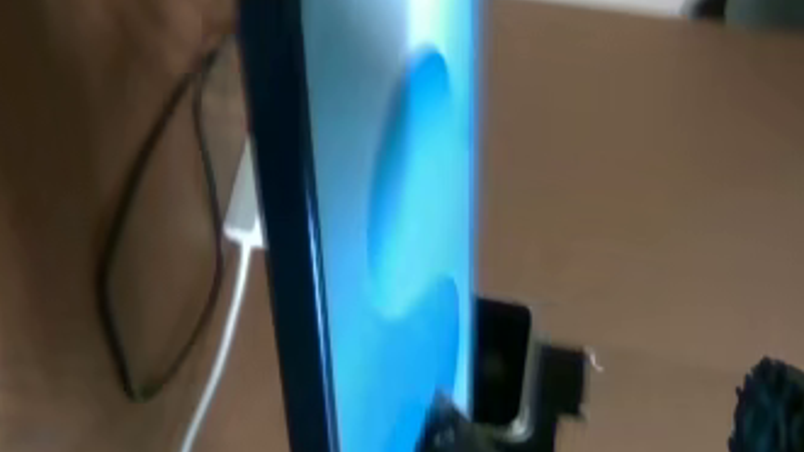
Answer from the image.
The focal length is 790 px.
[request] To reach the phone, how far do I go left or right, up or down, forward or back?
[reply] right 1 mm, then up 41 mm, then forward 28 mm
